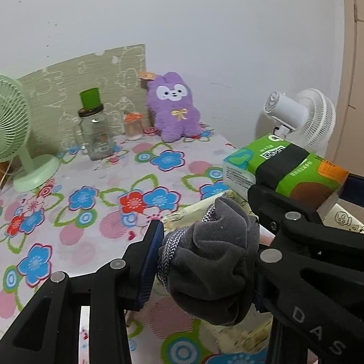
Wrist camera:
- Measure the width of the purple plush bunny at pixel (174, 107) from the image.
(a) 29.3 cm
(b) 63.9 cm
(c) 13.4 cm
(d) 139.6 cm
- c
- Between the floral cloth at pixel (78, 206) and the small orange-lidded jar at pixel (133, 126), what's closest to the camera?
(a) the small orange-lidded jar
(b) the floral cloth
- b
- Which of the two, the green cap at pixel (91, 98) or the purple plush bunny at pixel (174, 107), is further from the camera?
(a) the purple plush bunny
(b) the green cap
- a
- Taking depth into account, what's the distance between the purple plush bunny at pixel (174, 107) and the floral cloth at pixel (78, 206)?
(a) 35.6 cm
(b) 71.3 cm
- a
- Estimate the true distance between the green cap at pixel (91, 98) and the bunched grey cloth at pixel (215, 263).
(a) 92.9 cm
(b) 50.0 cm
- b
